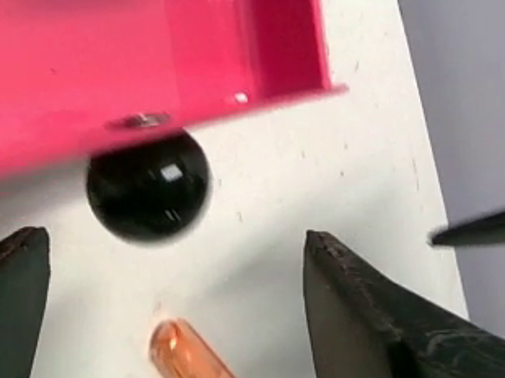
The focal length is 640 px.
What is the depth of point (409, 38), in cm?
61.6
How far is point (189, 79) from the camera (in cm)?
20.8
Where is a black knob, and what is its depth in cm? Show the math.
Location: (145, 189)
Edges: (91, 208), (208, 177)
Size in the image = √((208 - 91)² + (208 - 177)²) = 121 px
Physical size ≈ 2.9 cm
Distance = focal length × physical size / size in the image = 640 × 2.9 / 121 = 15.3 cm
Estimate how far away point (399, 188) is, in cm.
51.3
